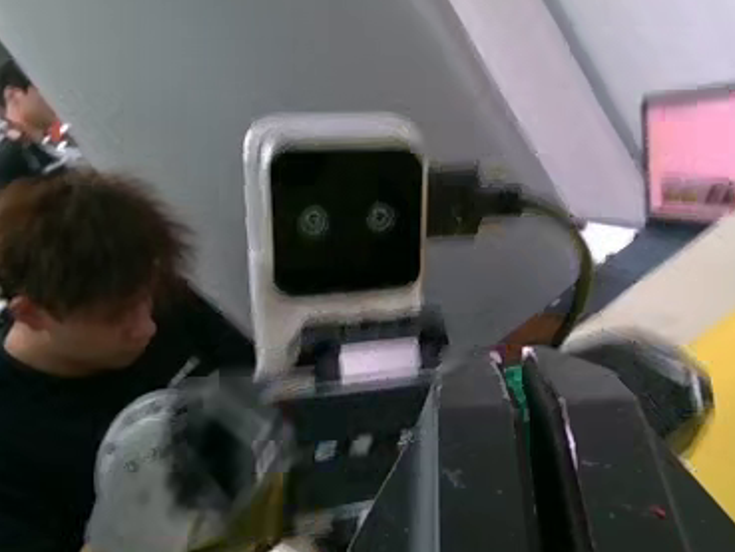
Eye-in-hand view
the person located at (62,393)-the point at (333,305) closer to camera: the point at (333,305)
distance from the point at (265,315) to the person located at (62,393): 35.7 inches
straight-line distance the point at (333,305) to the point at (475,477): 5.4 inches
